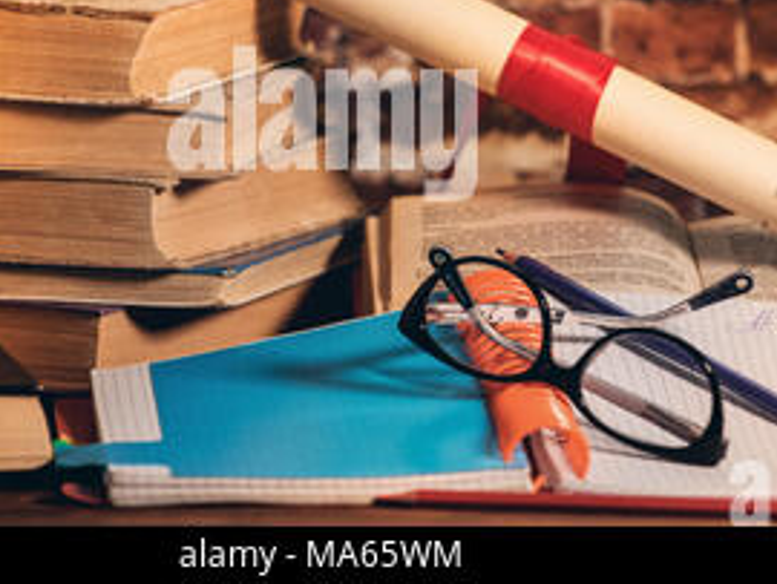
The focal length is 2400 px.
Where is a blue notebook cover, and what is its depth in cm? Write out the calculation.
Location: (292, 424)
Edges: (61, 458), (487, 418)
Span in the image = sqrt((487 - 61)**2 + (458 - 418)**2) = 428 px
Physical span ~ 16.4 cm
Distance from the camera = focal length * physical span / span in the image = 2400 * 16.4 / 428 = 92.0 cm
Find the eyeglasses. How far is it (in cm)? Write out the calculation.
Location: (588, 346)
Edges: (415, 292), (720, 412)
Span in the image = sqrt((720 - 415)**2 + (412 - 292)**2) = 328 px
Physical span ~ 13.0 cm
Distance from the camera = focal length * physical span / span in the image = 2400 * 13.0 / 328 = 95.1 cm
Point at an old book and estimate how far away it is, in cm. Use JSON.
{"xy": [105, 214], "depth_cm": 101.4}
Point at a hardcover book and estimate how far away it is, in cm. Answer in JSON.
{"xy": [47, 30], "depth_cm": 100.9}
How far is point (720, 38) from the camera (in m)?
1.274
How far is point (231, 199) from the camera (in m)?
1.062
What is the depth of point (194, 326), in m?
1.060
